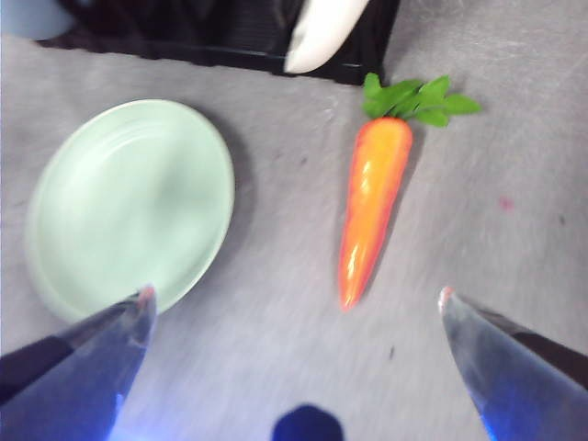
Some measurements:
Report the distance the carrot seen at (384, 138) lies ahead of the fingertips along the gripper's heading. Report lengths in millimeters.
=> Around 184 mm
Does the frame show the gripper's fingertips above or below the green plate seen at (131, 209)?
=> Below
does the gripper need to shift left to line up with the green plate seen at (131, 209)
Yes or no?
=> Yes
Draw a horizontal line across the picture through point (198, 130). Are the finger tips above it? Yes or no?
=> No
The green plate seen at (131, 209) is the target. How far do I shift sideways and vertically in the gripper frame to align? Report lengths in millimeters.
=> 157 mm left and 59 mm down
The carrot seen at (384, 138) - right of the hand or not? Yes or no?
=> Yes
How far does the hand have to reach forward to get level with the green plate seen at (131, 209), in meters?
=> Around 0.249 m
